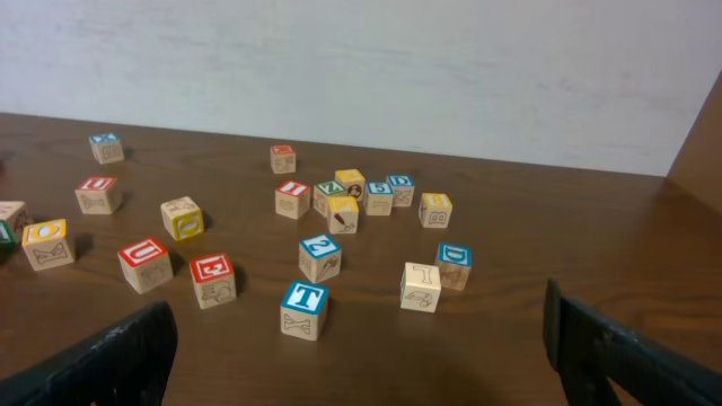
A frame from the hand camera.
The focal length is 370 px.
Moving the plain cube near 422,280 only sideways to close the gap with the yellow-faced cube near 46,244, does it go right or left?
Answer:
Left.
With the camera turned upside down around its lens axis, which side of the yellow-faced cube near 46,244 would the plain cube near 422,280 be on, left or right?
Answer:
Left.
